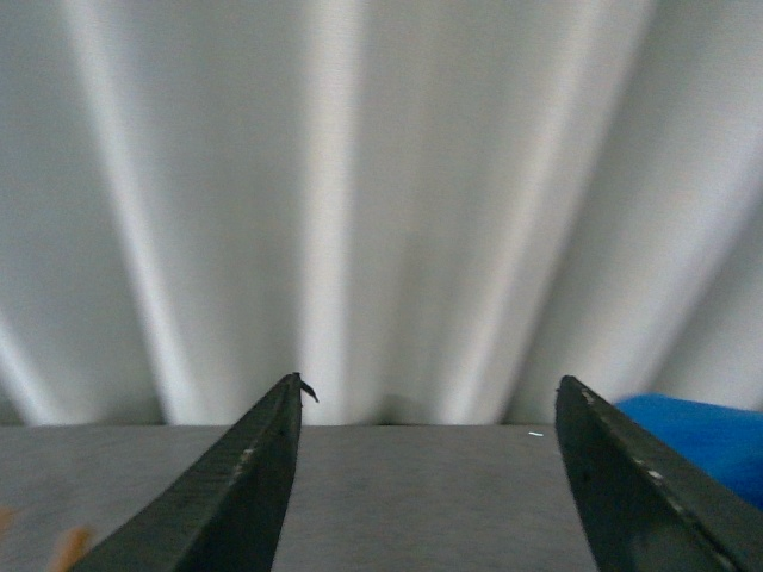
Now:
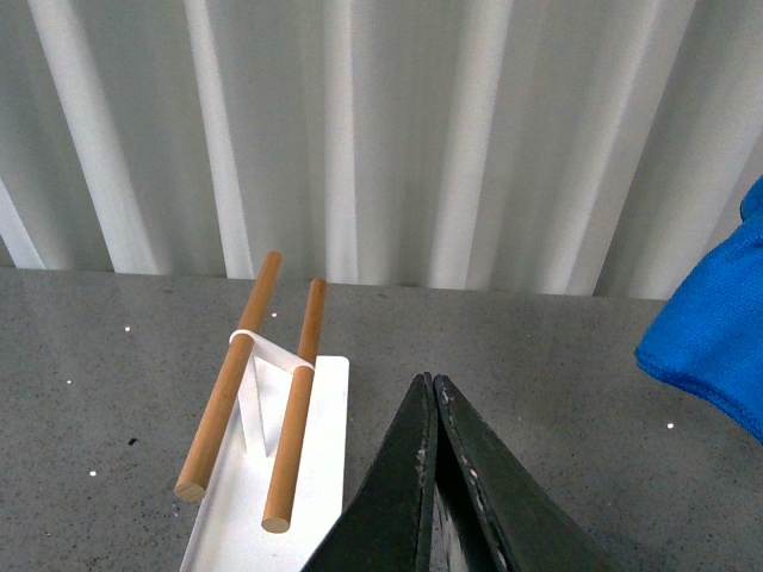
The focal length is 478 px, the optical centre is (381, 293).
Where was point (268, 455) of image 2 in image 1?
out of view
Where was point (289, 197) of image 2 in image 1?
[94, 329]
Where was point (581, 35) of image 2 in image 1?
[471, 154]
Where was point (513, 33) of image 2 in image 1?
[374, 154]
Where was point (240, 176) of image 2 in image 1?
out of view
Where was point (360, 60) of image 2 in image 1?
[149, 185]
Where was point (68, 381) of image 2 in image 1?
out of view
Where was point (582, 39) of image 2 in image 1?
[473, 160]
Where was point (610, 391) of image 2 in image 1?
out of view
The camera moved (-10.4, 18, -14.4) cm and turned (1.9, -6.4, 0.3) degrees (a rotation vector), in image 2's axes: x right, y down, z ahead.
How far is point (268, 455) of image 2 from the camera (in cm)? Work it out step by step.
In image 1: out of view, so can't triangulate
Estimated depth ≈ 40.7 cm
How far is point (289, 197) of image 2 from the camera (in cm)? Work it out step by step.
In image 1: (94, 329)
Lens distortion: small
Corrected for the turn = (94, 329) rotated by (-1.9, 6.4, -0.3) degrees = (162, 344)
Shift in y = 344 − 197 = 147 px
Pixels from centre = 344 − 293 = 51 px
Depth = (focal length × move down − pixels from centre × move ahead) / shift = (478 × 18 − 51 × (-14.4)) / 147 = (8604 − (-734.4)) / 147 = 9338.4 / 147 = 63.5 cm
